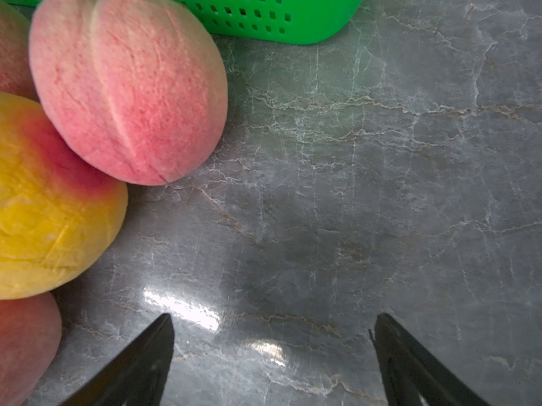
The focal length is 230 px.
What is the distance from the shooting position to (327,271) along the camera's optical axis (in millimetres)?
131

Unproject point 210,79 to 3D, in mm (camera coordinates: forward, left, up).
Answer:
(93, 25, 47)

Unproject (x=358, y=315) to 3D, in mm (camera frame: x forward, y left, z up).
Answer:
(128, -49, -59)

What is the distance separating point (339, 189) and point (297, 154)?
31mm

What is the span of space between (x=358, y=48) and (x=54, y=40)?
5.77 inches

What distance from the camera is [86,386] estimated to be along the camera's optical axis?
0.205 ft

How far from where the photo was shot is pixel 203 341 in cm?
13.3

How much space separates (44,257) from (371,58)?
0.19 meters

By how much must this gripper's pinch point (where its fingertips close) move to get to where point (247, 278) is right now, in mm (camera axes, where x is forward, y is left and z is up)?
(38, 14, 8)

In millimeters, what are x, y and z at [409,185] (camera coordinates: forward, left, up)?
(132, -80, 9)

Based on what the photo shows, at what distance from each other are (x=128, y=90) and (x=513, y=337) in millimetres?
211

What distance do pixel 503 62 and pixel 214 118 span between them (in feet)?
0.56

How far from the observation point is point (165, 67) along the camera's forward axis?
79mm

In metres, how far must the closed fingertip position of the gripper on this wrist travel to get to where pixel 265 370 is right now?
0.05

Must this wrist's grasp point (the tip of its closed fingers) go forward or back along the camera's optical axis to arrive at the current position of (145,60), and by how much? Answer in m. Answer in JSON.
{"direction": "back", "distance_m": 0.019}

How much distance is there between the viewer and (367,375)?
0.413 feet

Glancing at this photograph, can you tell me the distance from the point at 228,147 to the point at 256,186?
0.03 meters

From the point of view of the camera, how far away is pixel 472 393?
6.4cm

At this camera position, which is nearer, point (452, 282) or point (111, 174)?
point (111, 174)

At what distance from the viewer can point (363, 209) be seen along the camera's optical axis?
0.434 ft

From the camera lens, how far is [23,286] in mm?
90

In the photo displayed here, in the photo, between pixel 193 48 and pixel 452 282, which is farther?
pixel 452 282

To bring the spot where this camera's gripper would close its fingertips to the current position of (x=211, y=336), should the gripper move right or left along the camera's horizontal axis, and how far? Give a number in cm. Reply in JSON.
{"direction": "left", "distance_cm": 3.5}

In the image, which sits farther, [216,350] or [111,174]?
[216,350]
